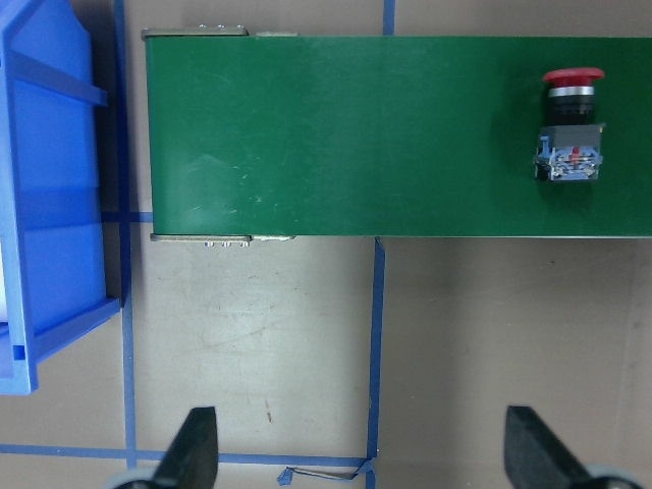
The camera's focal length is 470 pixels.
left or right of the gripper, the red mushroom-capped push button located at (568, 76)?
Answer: Right.
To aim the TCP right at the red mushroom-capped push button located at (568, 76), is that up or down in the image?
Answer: Up.
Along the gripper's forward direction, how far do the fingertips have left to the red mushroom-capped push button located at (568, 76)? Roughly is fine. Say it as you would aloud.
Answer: Twenty centimetres.
